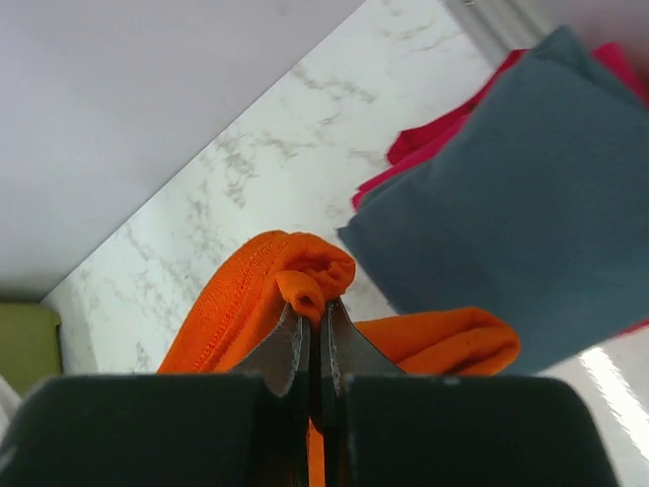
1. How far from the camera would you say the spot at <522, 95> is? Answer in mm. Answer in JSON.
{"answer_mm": 313}
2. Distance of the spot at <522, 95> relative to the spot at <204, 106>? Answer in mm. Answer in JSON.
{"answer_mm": 427}
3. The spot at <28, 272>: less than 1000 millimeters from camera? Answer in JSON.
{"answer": true}
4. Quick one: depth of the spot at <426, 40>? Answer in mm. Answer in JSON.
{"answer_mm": 471}
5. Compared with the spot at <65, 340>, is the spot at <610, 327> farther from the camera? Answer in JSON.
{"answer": false}
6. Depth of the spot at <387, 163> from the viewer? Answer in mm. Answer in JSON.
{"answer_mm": 478}
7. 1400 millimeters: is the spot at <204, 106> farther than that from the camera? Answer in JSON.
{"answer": false}
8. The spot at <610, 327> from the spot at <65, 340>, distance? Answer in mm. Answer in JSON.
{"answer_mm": 904}
